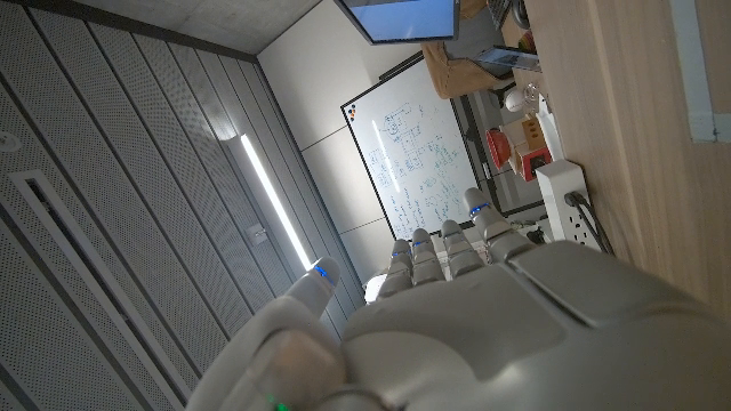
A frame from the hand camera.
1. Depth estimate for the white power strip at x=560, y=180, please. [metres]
The camera is 0.39 meters from the white power strip at x=560, y=180.
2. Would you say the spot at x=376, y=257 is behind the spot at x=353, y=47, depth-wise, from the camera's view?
yes
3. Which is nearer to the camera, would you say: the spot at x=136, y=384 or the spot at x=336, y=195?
Looks like the spot at x=136, y=384.
